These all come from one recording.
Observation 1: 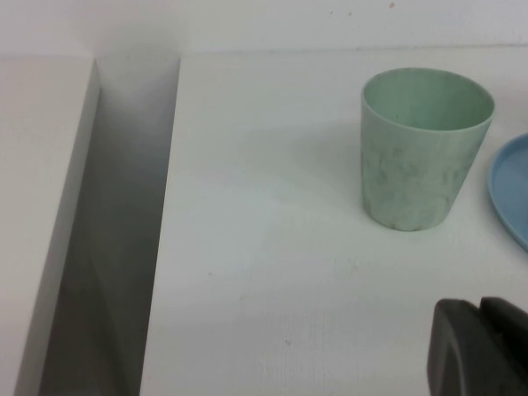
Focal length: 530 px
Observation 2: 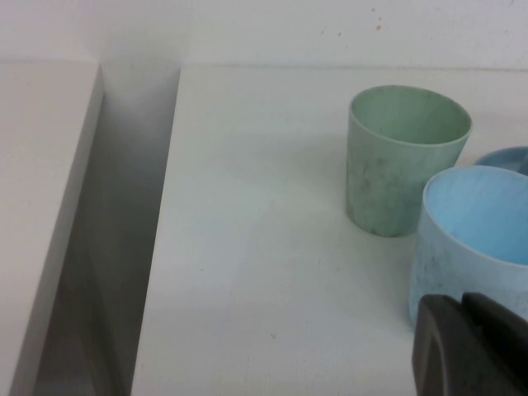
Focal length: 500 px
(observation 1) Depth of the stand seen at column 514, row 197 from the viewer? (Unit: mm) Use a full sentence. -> Along the camera's viewing axis, the stand seen at column 514, row 197 is 399 mm out.
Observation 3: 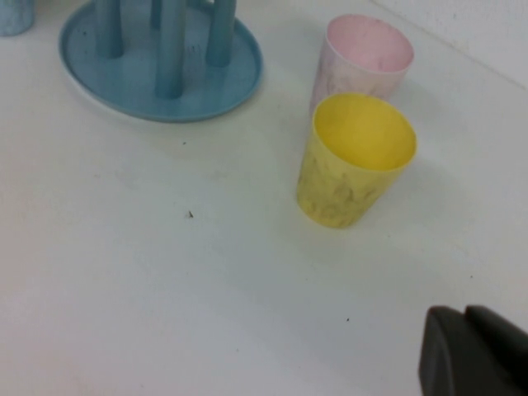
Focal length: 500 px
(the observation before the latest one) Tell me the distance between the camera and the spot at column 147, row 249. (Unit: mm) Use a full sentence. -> The distance from the camera to the spot at column 147, row 249 is 811 mm.
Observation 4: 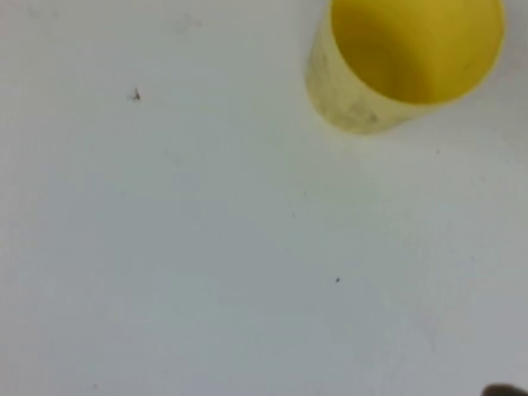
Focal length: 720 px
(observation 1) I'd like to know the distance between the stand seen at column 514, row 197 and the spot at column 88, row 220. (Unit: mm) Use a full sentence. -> From the stand seen at column 514, row 197 to the spot at column 88, row 220 it is 570 mm.
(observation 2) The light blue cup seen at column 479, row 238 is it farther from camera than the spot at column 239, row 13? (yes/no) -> No
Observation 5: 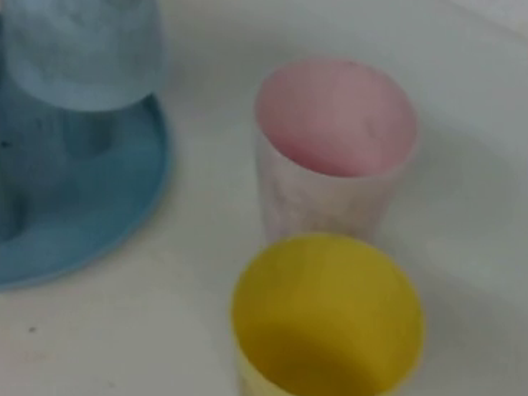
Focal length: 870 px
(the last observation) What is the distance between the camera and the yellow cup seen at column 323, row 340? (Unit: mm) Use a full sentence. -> The distance from the camera to the yellow cup seen at column 323, row 340 is 396 mm.
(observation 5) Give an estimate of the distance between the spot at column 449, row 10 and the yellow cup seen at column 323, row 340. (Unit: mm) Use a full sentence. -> The direct distance between the spot at column 449, row 10 and the yellow cup seen at column 323, row 340 works out to 287 mm.
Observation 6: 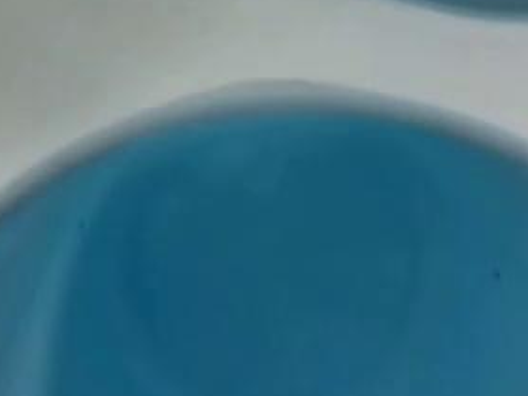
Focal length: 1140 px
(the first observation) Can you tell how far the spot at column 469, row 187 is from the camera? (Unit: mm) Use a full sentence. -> The spot at column 469, row 187 lies at roughly 412 mm from the camera.
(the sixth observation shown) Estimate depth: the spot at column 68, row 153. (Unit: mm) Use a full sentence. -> The spot at column 68, row 153 appears at a camera distance of 256 mm.
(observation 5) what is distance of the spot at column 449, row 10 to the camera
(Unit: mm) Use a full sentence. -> The z-distance from the camera to the spot at column 449, row 10 is 588 mm.
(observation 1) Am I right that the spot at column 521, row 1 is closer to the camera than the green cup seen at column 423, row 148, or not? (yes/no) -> No
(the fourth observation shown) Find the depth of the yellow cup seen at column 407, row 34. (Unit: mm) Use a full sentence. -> The estimated depth of the yellow cup seen at column 407, row 34 from the camera is 376 mm.
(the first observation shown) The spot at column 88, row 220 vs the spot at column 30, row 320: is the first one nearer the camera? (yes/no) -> No
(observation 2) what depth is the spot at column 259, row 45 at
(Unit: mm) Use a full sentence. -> The spot at column 259, row 45 sits 598 mm from the camera.
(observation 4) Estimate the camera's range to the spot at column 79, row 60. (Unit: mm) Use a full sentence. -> The range from the camera to the spot at column 79, row 60 is 374 mm.
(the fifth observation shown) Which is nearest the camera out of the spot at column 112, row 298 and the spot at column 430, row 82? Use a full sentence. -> Of the spot at column 112, row 298 and the spot at column 430, row 82, nearest the camera position is the spot at column 112, row 298.
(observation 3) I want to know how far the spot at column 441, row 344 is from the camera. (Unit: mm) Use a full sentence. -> Relative to the camera, the spot at column 441, row 344 sits at a depth of 103 mm.
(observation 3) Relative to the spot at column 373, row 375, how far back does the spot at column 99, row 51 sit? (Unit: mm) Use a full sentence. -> Depth-wise, the spot at column 99, row 51 exceeds the spot at column 373, row 375 by 123 mm.
